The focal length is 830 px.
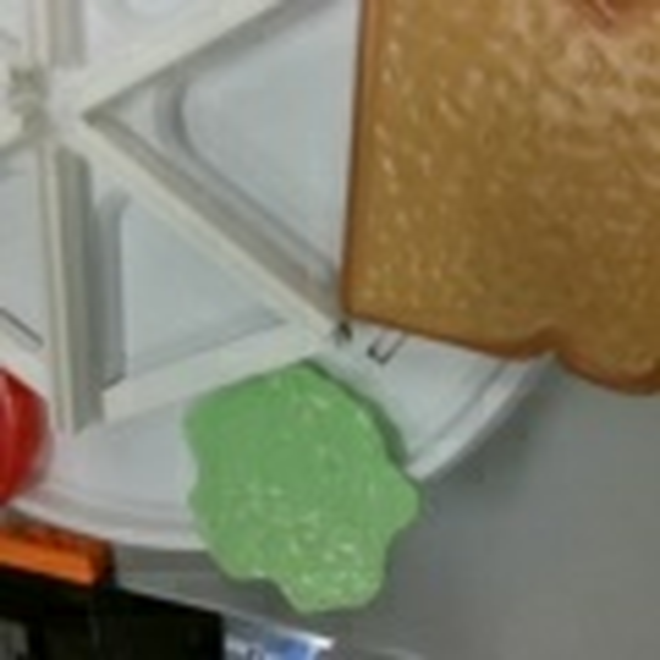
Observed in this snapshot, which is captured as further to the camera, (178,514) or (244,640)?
(244,640)

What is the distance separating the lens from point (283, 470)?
237 millimetres

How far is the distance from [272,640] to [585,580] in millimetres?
261

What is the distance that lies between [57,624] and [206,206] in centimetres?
28.5

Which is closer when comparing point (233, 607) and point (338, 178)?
point (338, 178)

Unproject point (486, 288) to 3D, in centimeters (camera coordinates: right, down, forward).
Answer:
(2.9, -1.5, 18.8)

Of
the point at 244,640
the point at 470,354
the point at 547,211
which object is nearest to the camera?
the point at 547,211

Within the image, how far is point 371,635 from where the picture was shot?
0.373 metres

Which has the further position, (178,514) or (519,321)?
(178,514)

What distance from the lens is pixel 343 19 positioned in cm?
19.4

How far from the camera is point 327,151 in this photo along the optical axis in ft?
0.680

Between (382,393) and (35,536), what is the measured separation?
24.2cm

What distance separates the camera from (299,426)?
0.763 ft

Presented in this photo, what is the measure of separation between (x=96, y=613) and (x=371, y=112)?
31.0 cm

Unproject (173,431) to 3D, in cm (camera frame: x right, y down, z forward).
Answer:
(-5.6, 2.3, 25.5)

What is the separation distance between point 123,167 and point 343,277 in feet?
0.196

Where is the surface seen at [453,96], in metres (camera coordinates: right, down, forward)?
(0.020, -0.055, 0.177)

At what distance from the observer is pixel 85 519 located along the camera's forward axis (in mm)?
271

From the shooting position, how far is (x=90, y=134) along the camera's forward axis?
0.204m

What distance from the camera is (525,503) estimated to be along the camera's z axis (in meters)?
0.327

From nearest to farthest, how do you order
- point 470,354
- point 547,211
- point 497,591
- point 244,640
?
point 547,211 < point 470,354 < point 497,591 < point 244,640

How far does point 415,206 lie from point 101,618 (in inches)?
12.08

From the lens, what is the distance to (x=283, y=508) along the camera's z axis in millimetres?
239
